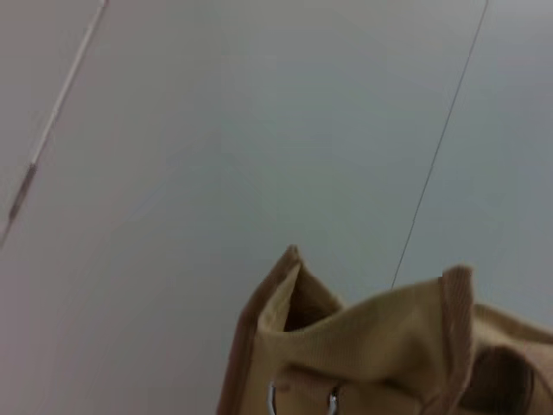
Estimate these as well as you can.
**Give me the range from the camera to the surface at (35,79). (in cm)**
I'd say 36.7 cm.

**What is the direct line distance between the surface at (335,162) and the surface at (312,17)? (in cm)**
Somewhere around 14.7 cm.

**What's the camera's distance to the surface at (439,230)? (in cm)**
64.5 cm or so.

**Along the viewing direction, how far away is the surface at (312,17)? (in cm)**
Its depth is about 50.8 cm.

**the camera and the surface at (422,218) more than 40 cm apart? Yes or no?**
Yes.

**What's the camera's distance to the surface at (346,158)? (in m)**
About 0.567 m.

